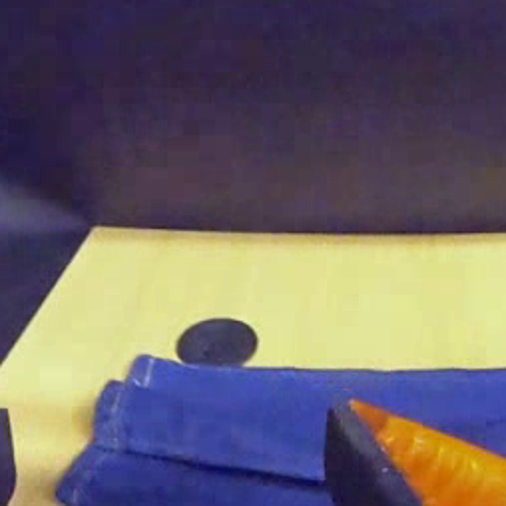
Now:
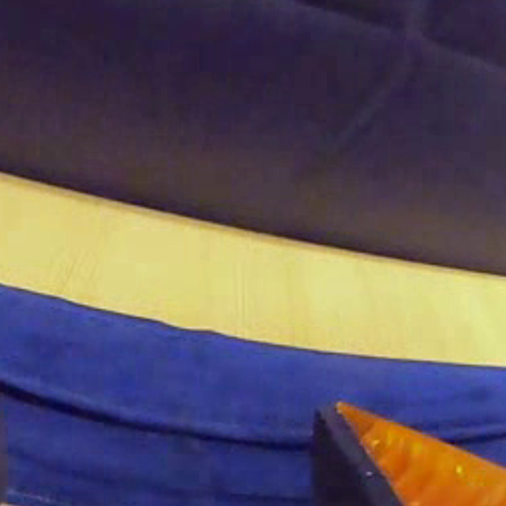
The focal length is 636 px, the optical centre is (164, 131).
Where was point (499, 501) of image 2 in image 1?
on the gripper
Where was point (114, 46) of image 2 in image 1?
[466, 63]
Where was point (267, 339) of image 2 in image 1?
out of view
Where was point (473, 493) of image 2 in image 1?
on the gripper
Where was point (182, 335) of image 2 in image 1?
out of view
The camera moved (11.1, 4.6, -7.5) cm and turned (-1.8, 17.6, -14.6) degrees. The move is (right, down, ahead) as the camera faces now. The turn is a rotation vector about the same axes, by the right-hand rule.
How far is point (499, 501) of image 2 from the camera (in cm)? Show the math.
Same point in image 1: it moves with the camera, so can't triangulate
Depth ~ 9.2 cm
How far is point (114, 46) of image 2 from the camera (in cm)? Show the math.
Same point in image 1: (466, 63)
Lens distortion: too large to triangulate
Depth ~ 46.1 cm
